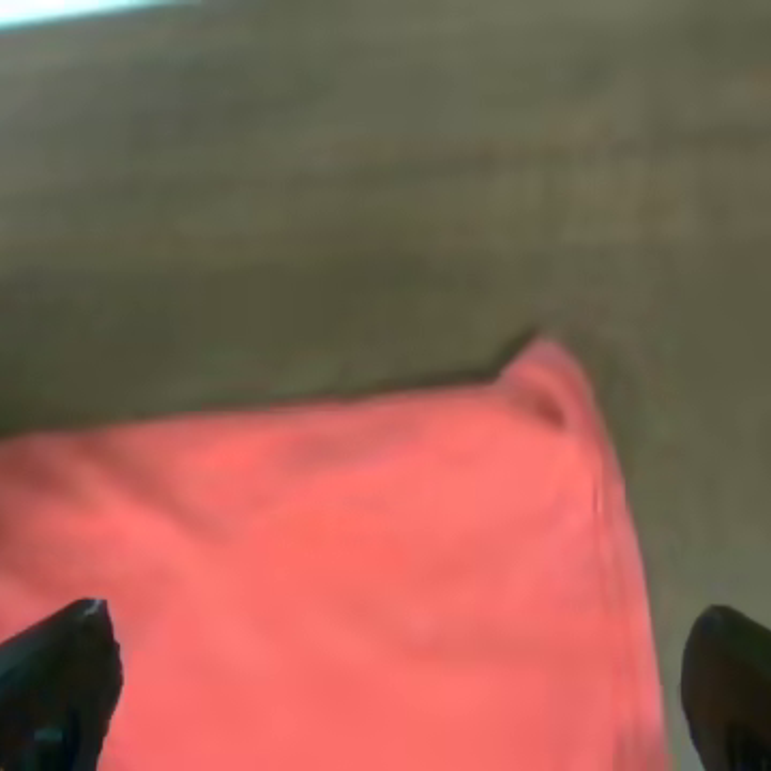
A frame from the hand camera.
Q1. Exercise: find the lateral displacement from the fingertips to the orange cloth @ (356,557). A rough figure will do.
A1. left 2 centimetres

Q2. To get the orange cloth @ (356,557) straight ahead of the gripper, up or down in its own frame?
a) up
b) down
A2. b

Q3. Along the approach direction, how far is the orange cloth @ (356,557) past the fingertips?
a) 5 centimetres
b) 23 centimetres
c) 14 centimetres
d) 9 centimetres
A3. c

